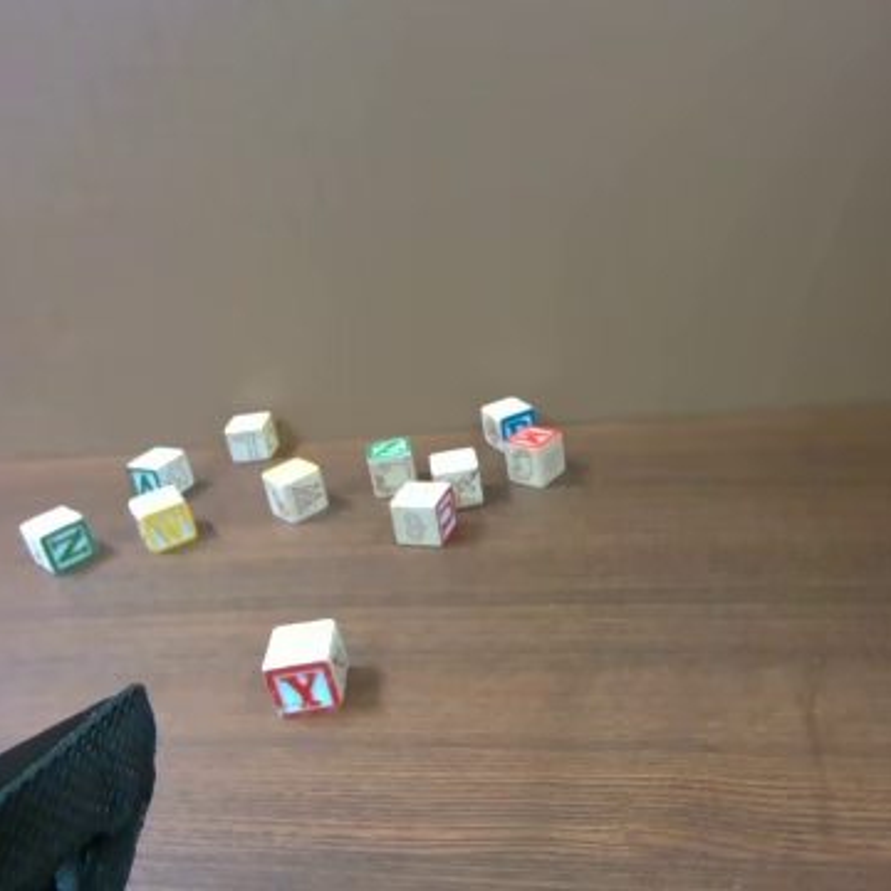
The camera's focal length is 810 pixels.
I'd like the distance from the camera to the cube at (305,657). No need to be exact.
Roughly 37 cm from the viewpoint.
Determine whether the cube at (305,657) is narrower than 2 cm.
no
